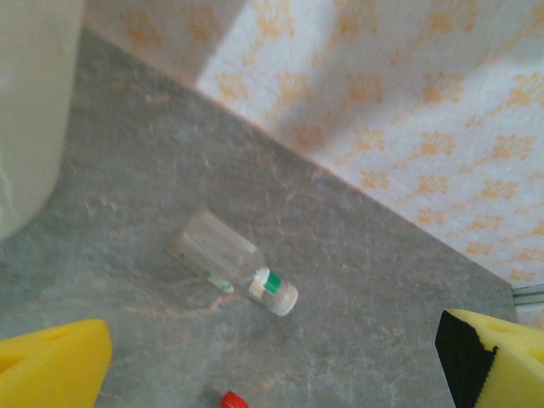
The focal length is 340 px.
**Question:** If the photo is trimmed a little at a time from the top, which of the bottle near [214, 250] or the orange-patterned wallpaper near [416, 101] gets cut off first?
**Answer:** the orange-patterned wallpaper

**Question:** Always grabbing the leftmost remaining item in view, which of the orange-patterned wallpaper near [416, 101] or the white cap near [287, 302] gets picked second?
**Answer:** the orange-patterned wallpaper

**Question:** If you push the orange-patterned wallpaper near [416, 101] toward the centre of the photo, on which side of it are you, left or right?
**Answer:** right

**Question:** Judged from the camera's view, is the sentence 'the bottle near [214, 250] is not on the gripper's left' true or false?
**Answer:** false

